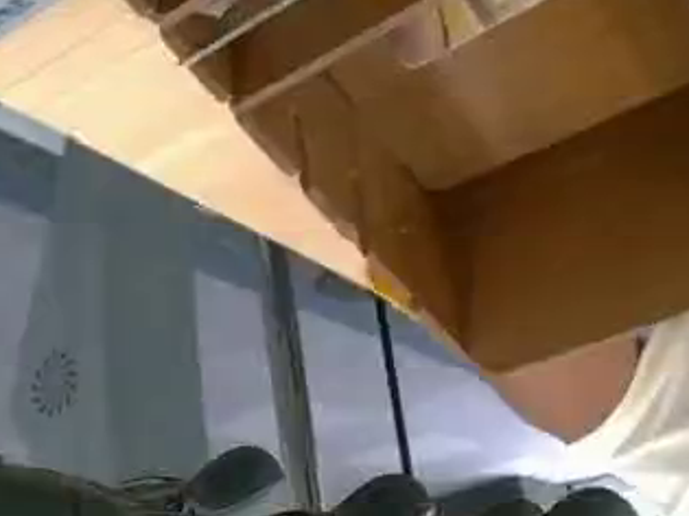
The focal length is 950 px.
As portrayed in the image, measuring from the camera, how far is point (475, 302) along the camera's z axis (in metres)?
0.291

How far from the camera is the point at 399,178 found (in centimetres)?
29.2

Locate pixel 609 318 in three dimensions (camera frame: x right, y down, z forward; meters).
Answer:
(0.073, 0.017, 0.261)

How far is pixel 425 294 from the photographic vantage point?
10.85 inches

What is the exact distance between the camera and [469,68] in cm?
27.3

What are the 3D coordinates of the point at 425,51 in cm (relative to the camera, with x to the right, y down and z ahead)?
(2.3, -5.7, 26.6)

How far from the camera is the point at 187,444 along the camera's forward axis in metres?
1.384

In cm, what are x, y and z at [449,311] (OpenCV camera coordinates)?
(3.2, 1.6, 28.7)

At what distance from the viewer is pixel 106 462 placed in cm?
125.0

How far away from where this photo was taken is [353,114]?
27.8cm

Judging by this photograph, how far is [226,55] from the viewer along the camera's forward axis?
22.3cm

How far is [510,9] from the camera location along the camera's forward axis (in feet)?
0.830
